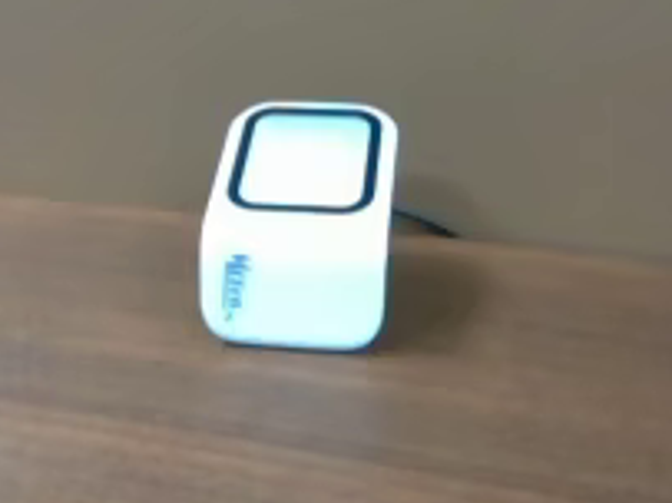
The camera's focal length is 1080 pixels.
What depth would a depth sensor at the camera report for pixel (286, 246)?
50.9 cm
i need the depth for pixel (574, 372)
51.0 cm
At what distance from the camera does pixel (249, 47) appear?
63.3 cm
